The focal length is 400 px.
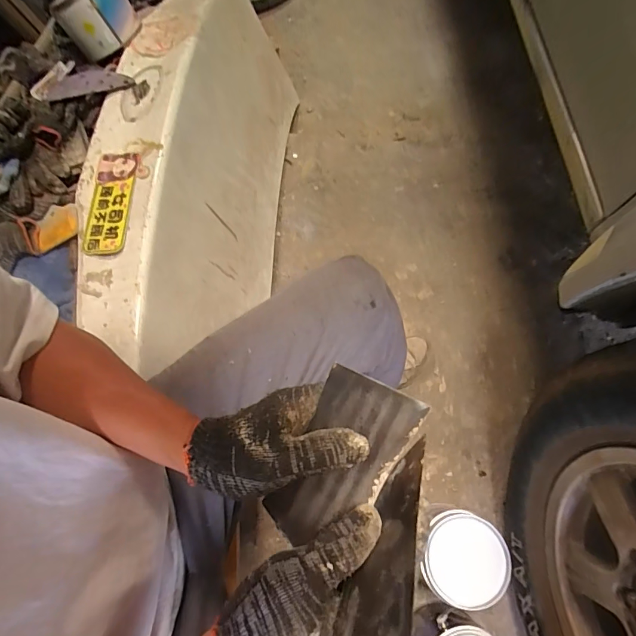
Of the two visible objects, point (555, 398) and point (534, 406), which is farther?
point (534, 406)

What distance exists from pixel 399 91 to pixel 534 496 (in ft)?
3.654

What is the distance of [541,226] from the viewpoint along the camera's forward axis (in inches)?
39.33

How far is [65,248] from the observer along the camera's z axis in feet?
1.948

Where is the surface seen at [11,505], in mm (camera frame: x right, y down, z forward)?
(-192, 118, 238)

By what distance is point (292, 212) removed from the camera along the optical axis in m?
1.055

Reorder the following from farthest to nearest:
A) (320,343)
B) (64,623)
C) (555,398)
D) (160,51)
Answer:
(160,51)
(555,398)
(320,343)
(64,623)

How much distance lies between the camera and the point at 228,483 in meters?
0.256

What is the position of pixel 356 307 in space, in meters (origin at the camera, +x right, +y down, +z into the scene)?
(0.042, -0.010, 0.439)

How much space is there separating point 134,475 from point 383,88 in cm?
122.3

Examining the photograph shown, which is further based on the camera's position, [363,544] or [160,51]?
[160,51]

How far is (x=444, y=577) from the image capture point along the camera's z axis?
2.015 feet

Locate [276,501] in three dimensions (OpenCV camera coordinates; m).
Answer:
(-0.029, 0.128, 0.263)

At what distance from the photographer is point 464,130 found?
115.1 centimetres

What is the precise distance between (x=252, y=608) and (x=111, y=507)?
0.155 m

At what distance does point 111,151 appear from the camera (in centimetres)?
61.7

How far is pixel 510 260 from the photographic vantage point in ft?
3.233

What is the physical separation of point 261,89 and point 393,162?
38.2 centimetres

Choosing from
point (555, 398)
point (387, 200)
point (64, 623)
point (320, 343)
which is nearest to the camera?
point (64, 623)

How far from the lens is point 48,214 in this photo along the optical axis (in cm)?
61.6

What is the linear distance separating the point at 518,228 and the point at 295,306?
79.5 centimetres

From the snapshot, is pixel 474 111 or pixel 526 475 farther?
pixel 474 111

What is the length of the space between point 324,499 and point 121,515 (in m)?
0.176
